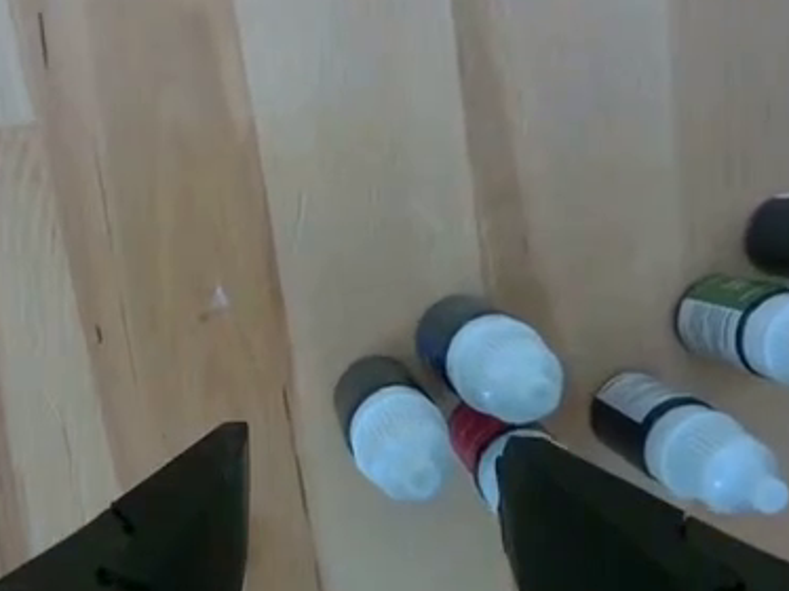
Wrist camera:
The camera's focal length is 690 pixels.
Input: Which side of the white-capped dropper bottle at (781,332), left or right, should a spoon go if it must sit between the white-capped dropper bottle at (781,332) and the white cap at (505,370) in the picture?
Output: Left.
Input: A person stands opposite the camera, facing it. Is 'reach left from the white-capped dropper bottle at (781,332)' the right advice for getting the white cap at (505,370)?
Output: No.
